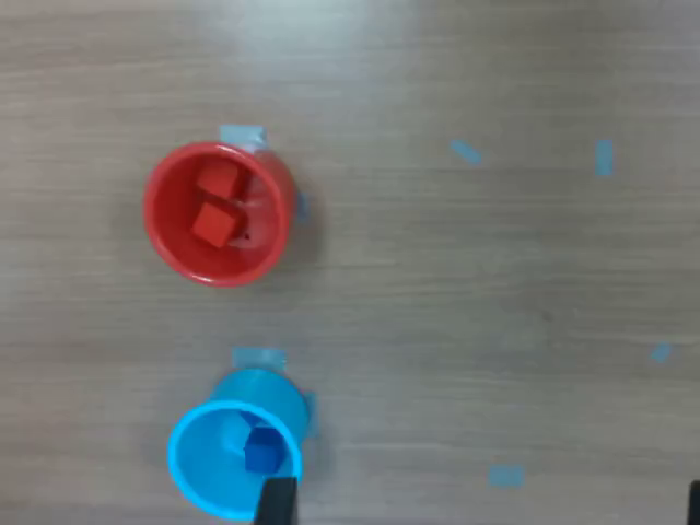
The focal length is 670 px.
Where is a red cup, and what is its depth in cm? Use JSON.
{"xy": [220, 201], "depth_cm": 48.5}
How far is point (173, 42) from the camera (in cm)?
46.9
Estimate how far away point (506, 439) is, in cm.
53.8
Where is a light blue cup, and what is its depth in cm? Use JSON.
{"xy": [208, 440], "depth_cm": 54.8}
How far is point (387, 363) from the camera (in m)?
0.529
